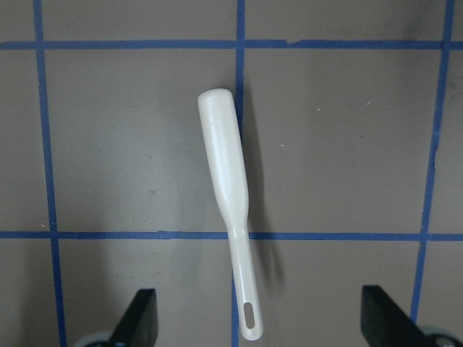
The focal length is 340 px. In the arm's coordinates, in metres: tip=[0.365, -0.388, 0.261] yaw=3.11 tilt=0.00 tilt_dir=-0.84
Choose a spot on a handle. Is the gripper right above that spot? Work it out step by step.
Handle: pixel (221, 133)
Going straight down, the gripper lands at: (246, 207)
Offset right in the picture ≈ -0.026 m
Offset up in the picture ≈ 0.081 m
Picture right, in the arm's axes = (cos(yaw), sin(yaw)) = (cos(3.11), sin(3.11)) = (-1.000, 0.032)
Picture up, in the arm's axes = (-sin(yaw), cos(yaw)) = (-0.032, -1.000)
Move = offset right × picture right + offset up × picture up = -0.026 × (-1.000, 0.032) + 0.081 × (-0.032, -1.000) = (0.023, -0.082) m
Target = tip + move = (0.365, -0.388) + (0.023, -0.082) = (0.388, -0.470) m
Distance to move = √(0.023² + (-0.082)²) = 0.085 m
Lined up (within 0.02 m)? 0.085 ≥ 0.02, so no
